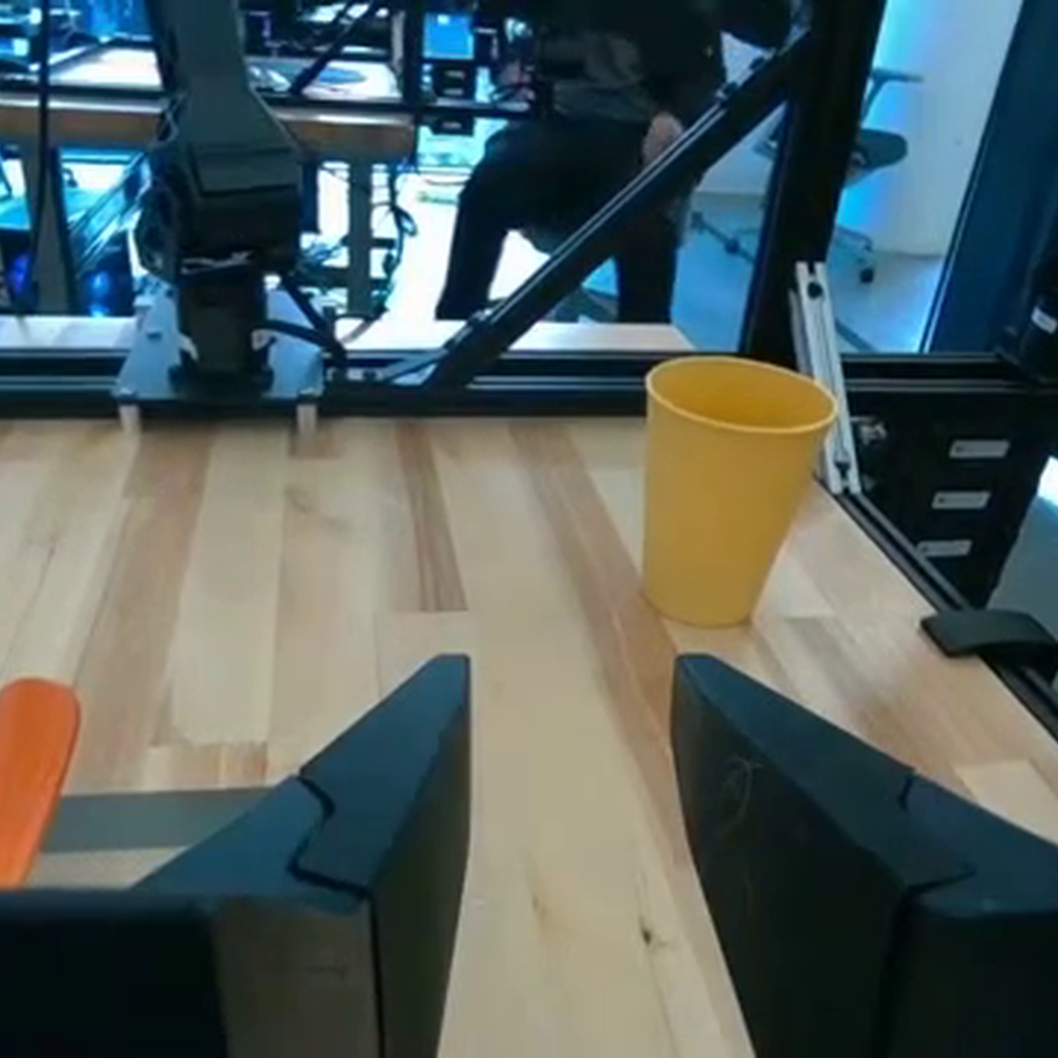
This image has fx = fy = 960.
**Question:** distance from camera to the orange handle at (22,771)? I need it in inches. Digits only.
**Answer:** 8.0

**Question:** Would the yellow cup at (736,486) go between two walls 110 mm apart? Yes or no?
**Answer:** Yes.

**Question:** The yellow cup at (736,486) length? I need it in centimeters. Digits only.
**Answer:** 12.3

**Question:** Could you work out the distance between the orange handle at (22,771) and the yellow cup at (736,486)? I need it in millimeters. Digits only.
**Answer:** 288

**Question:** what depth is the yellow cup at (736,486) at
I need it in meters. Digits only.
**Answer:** 0.395

